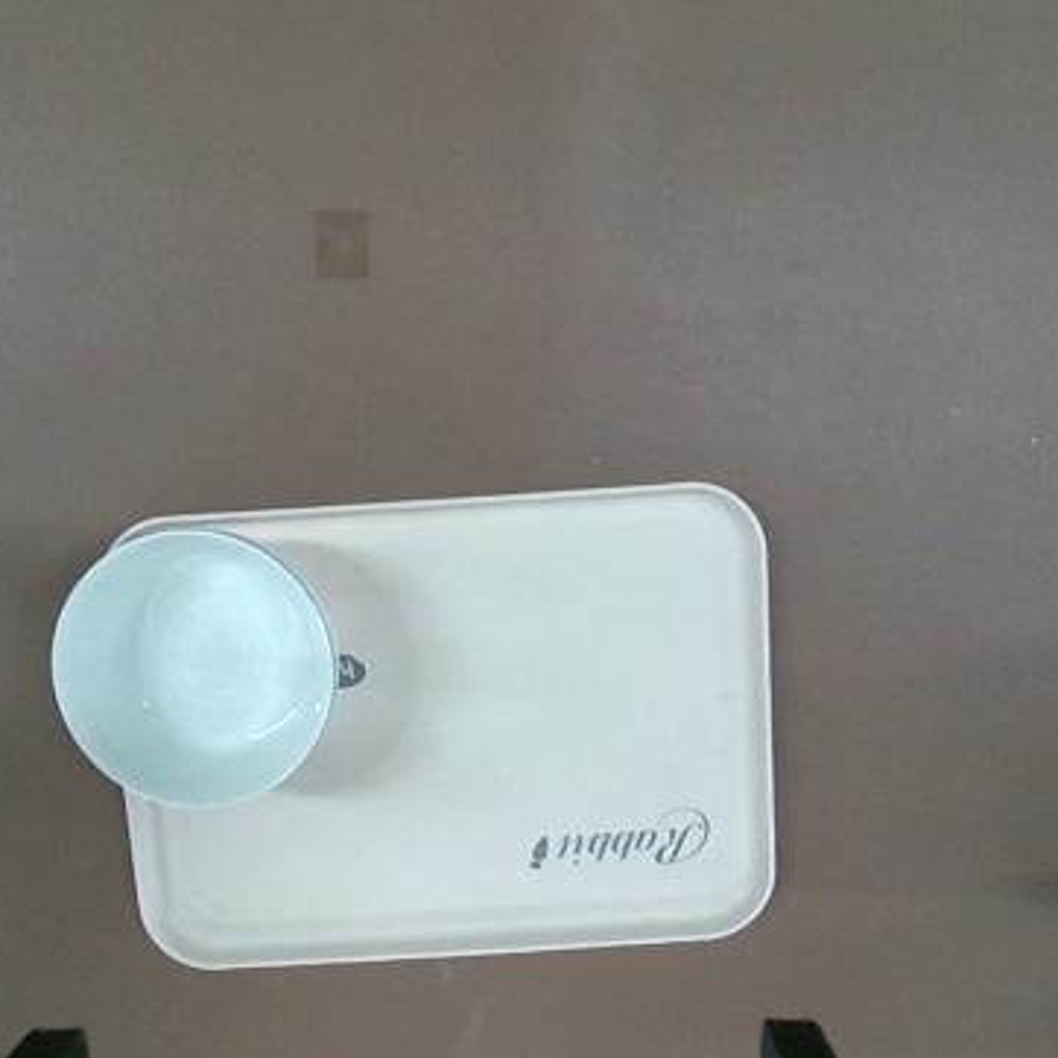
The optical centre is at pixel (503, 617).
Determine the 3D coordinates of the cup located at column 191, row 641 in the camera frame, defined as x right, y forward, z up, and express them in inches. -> (-5.7, 20.6, -0.4)
